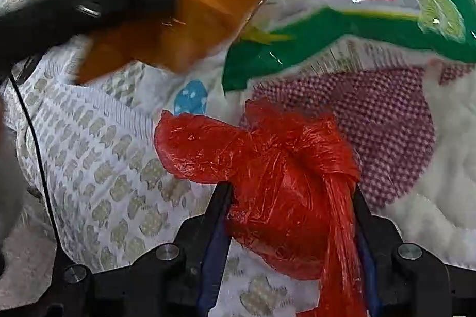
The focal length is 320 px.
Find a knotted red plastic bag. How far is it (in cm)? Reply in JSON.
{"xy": [294, 194], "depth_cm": 9.3}
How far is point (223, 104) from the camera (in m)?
0.186
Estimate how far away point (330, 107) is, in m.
0.154
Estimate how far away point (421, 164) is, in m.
0.121
